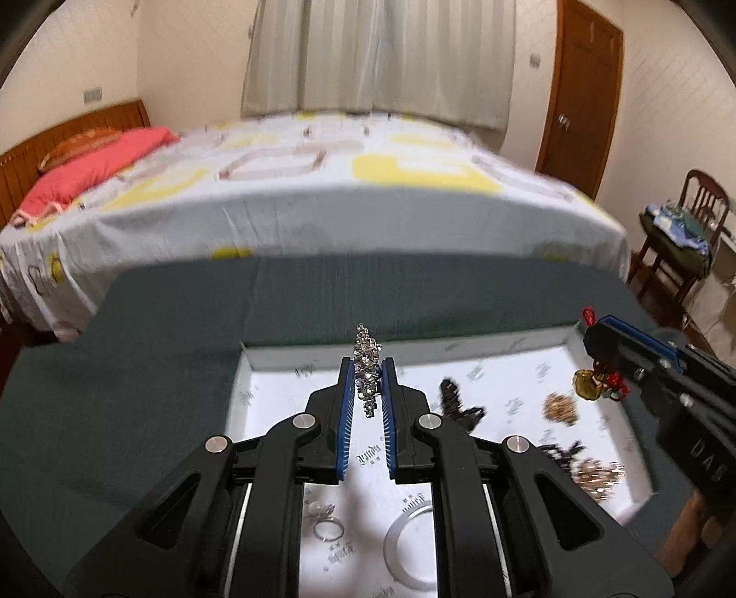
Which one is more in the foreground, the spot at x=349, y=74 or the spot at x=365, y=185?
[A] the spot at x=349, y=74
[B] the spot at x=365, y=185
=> B
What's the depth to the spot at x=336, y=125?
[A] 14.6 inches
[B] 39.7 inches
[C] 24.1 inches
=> B
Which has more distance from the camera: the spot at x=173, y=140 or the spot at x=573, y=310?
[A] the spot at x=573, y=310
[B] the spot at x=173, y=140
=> B
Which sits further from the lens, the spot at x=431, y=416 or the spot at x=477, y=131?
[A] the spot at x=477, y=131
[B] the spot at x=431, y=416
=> A
